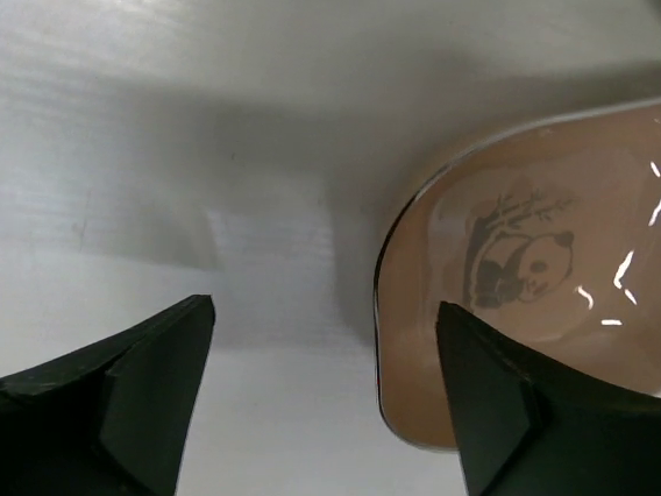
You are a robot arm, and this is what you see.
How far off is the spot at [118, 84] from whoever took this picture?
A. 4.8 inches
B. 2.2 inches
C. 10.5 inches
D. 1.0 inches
A. 4.8 inches
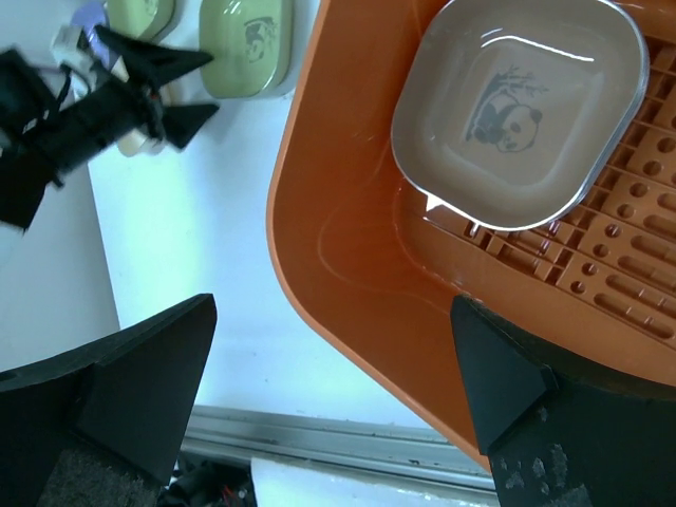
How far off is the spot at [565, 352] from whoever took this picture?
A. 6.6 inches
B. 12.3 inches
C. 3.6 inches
C. 3.6 inches
